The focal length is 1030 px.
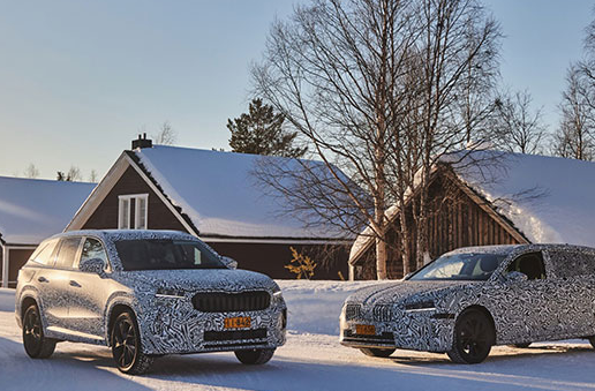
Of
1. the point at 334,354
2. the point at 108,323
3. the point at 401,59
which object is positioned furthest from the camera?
the point at 401,59

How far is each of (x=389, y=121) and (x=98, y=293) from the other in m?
15.3

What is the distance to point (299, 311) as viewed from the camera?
21959mm

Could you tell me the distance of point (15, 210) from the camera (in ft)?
183

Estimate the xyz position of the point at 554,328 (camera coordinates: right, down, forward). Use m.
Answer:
(3.61, 1.86, 14.41)

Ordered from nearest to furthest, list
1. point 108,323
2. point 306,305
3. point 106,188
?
point 108,323 < point 306,305 < point 106,188

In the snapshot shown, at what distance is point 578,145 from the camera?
1886 inches

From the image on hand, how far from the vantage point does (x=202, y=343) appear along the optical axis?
11.9m

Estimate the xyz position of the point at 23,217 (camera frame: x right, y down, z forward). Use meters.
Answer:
(-14.53, 1.17, 55.03)

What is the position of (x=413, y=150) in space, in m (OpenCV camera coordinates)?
(3.13, -1.22, 27.86)

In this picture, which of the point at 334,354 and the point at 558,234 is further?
the point at 558,234

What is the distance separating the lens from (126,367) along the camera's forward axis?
12317 millimetres

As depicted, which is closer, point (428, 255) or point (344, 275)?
point (428, 255)

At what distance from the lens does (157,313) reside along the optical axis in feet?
38.9

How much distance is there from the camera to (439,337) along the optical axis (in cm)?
1306

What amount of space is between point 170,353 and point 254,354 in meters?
1.90

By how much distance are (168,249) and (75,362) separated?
203 cm

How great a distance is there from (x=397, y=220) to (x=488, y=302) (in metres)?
17.6

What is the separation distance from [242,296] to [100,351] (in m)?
4.47

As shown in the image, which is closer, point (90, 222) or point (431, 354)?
point (431, 354)

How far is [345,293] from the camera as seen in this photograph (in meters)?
22.7

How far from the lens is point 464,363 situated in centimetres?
1339

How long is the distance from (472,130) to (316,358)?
45.2 ft
